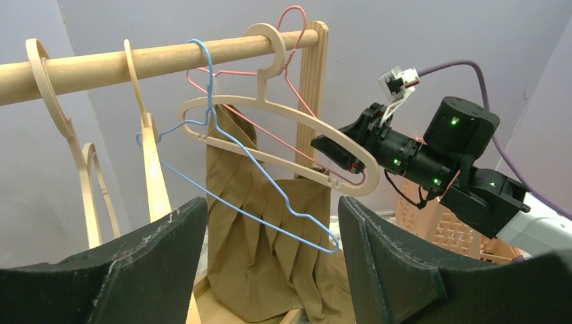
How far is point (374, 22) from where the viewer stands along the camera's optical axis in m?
0.67

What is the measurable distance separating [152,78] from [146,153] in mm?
453

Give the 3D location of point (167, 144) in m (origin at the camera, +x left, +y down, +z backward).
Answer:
(0.312, -0.053, -0.749)

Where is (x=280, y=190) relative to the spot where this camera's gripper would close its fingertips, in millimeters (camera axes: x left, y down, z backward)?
(8, 25, -372)

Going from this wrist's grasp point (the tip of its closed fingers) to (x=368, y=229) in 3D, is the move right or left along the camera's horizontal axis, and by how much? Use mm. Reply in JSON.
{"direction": "right", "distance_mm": 34}

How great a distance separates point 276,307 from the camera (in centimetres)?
62.3

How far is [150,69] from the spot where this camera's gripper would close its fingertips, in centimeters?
22.5

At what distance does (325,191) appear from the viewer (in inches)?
20.79

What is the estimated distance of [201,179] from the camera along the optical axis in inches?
32.20

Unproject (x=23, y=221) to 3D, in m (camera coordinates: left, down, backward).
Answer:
(0.394, 0.084, -0.429)

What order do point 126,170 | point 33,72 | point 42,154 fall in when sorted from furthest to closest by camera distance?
point 126,170 → point 42,154 → point 33,72

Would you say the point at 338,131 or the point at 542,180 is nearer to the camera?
the point at 338,131

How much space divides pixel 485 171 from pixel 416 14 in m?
0.47

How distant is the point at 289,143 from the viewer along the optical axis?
2.633 ft

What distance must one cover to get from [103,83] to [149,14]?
0.42m

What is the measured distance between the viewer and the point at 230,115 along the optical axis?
541 millimetres

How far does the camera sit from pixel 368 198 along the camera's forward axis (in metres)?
0.96

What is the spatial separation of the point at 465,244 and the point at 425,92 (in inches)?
16.10

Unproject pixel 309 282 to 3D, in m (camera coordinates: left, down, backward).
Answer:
(-0.045, 0.249, -0.620)

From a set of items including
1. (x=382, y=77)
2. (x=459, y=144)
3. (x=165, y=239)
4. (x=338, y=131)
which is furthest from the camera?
(x=338, y=131)

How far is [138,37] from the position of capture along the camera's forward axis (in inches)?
23.82

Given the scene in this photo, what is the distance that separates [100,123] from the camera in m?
0.69

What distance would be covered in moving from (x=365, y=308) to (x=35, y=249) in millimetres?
555

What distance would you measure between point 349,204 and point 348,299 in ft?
1.96

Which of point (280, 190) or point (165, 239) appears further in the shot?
point (280, 190)

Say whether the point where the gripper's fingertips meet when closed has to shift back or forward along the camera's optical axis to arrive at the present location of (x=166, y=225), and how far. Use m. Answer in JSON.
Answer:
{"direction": "back", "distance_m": 0.049}

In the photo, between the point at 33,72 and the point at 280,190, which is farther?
the point at 280,190
